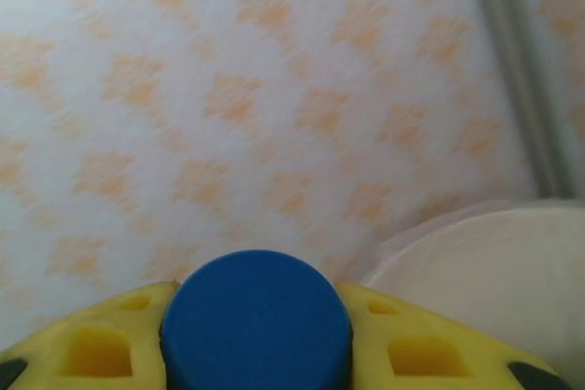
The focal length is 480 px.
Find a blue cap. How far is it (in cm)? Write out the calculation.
Position in the image: (256, 330)
Endpoints: (161, 338), (350, 338)
Apparent size = 350 − 161 = 189 px
Actual size ≈ 2.8 cm
Distance = focal length × actual size / apparent size = 480 × 2.8 / 189 = 7.1 cm
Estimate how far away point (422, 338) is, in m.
0.07
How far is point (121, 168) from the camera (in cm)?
45.3
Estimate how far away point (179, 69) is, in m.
0.44
